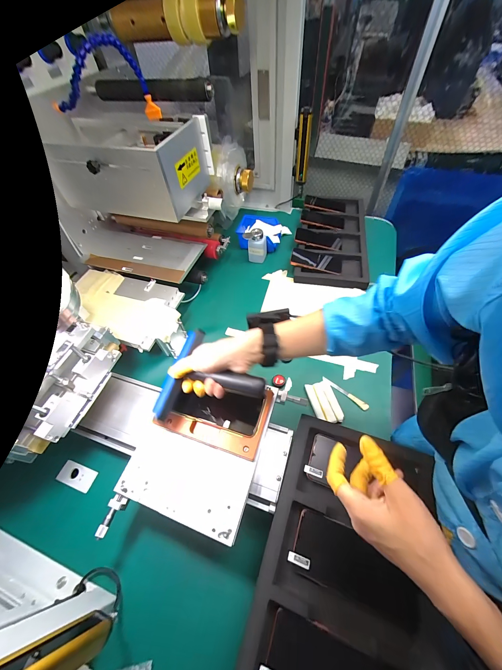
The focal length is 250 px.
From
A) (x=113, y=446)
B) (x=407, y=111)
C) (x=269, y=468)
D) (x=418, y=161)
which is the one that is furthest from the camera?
(x=418, y=161)

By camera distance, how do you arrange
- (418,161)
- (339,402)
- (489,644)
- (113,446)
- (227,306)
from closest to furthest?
1. (489,644)
2. (113,446)
3. (339,402)
4. (227,306)
5. (418,161)

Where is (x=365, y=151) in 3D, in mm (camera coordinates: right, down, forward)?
(452, -722, 991)

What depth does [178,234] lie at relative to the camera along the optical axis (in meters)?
0.732

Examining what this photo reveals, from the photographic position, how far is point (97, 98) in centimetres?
58.9

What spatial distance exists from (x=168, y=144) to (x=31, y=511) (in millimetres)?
724

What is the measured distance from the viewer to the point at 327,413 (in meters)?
0.533

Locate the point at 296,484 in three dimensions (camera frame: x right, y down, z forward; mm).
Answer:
(72, 236, 399)

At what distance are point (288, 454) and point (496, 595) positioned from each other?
0.858 ft

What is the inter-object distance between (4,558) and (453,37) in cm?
171.0

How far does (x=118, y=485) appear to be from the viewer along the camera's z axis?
389 millimetres

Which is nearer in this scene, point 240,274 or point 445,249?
point 445,249

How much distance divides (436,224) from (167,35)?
4.047 feet

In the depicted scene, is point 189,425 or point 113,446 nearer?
point 189,425

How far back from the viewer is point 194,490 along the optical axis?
0.383m

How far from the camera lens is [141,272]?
64.1 cm

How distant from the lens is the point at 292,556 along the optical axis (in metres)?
0.353

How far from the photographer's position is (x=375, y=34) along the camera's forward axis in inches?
32.09

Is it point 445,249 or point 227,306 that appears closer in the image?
point 445,249

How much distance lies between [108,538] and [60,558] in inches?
3.17

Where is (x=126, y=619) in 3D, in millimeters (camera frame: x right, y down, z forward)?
(-191, 436, 386)

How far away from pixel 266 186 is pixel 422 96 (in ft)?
2.116

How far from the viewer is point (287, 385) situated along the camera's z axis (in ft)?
1.935
